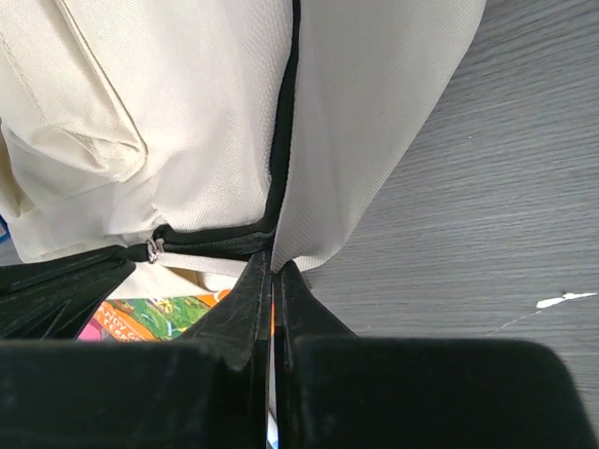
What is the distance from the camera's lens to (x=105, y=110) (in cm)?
20.9

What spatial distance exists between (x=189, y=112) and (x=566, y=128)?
0.157m

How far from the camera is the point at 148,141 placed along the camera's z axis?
216 millimetres

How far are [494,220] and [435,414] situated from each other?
0.203 metres

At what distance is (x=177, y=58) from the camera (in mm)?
176

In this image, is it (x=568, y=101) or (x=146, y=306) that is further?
(x=146, y=306)

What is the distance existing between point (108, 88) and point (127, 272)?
0.326ft

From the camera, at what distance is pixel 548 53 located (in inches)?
6.79

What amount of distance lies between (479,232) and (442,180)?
0.108 ft

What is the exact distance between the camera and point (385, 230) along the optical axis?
0.245 m

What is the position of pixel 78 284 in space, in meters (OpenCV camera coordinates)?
(-0.114, 0.031, 0.224)

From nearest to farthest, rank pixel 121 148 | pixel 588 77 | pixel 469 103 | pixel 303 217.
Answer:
1. pixel 303 217
2. pixel 588 77
3. pixel 469 103
4. pixel 121 148

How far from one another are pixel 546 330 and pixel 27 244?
32.4cm

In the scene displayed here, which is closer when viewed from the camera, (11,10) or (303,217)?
(303,217)

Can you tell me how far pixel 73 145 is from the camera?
22.5 cm

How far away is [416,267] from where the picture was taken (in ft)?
0.817

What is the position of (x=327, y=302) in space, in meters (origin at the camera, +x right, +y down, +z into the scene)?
(0.018, 0.051, 0.293)

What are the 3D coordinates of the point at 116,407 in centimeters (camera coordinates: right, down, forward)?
(-1.3, 1.3, 3.1)

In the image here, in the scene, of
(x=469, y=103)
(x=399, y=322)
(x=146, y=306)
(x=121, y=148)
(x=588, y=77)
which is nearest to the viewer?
(x=588, y=77)

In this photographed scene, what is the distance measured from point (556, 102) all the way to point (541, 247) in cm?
6.9

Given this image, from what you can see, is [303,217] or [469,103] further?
[469,103]

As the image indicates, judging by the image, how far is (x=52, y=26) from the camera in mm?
189

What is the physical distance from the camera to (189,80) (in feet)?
0.589
